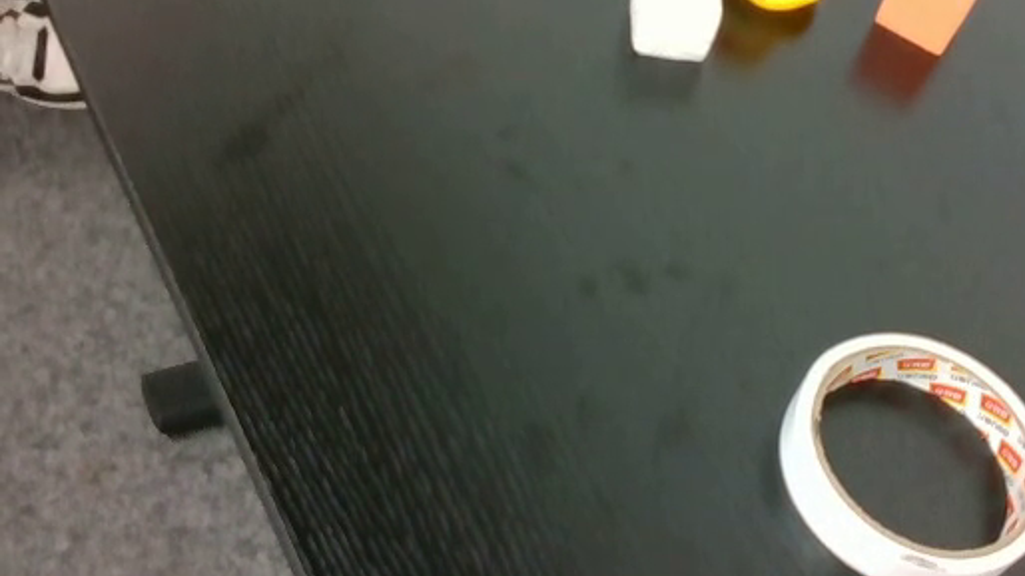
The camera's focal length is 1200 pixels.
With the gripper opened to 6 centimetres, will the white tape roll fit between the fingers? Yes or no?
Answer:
no
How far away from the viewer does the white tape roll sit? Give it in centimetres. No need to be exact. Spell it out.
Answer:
forty-two centimetres
